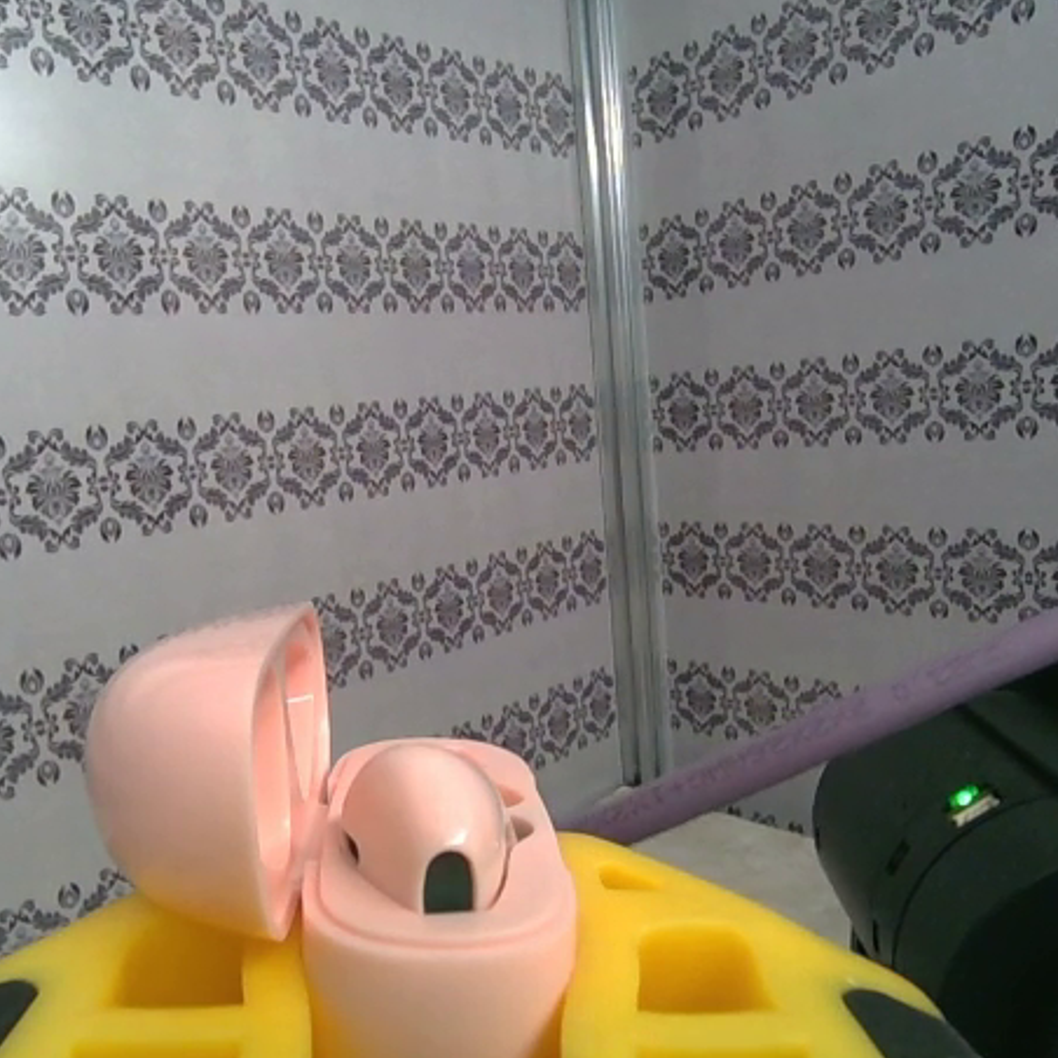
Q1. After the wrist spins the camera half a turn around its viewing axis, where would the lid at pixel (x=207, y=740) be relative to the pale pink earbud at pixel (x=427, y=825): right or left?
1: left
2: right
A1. 2

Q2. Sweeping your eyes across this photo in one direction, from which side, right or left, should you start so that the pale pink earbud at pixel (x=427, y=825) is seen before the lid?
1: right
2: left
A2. 1

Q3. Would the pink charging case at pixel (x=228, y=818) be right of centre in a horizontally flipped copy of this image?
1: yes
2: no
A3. 1

